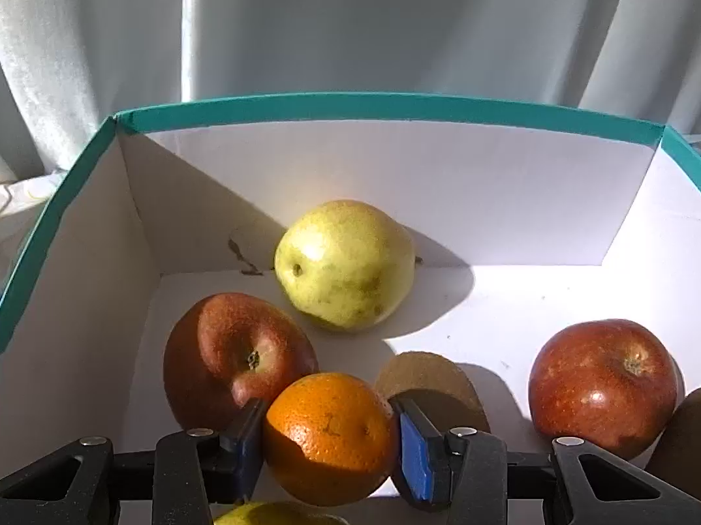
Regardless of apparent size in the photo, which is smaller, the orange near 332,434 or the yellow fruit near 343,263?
orange
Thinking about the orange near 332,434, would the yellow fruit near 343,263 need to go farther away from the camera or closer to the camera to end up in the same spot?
closer
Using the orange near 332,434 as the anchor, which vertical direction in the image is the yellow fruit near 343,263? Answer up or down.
up
